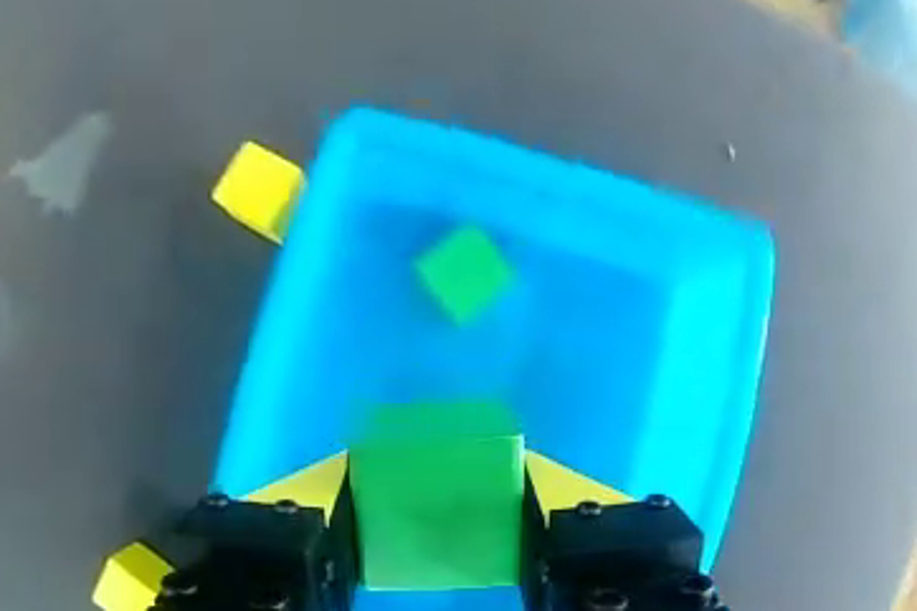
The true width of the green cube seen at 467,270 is 3 cm.
